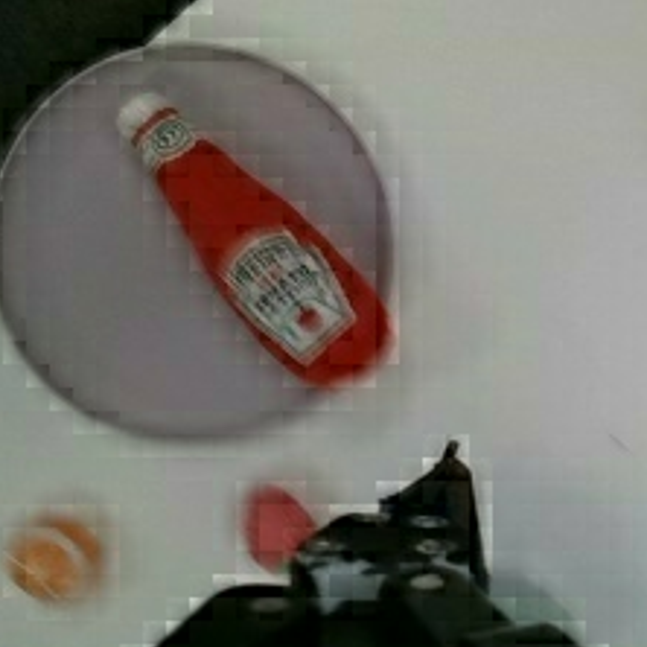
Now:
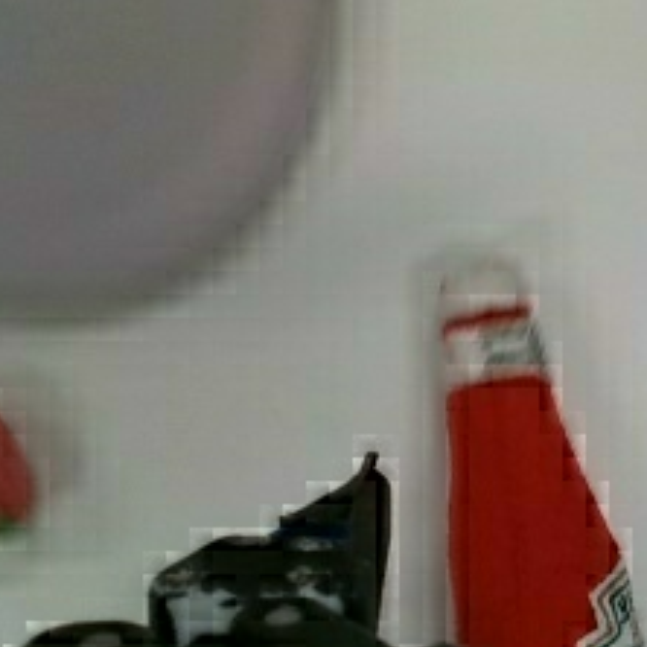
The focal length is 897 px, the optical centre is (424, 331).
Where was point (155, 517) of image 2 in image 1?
[228, 456]
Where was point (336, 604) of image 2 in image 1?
on the gripper
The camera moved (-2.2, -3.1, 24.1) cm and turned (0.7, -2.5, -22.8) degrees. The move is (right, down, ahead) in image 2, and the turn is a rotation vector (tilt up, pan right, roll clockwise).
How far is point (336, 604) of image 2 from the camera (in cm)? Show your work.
Same point in image 1: it moves with the camera, so can't triangulate
Depth by eye ≈ 10.8 cm
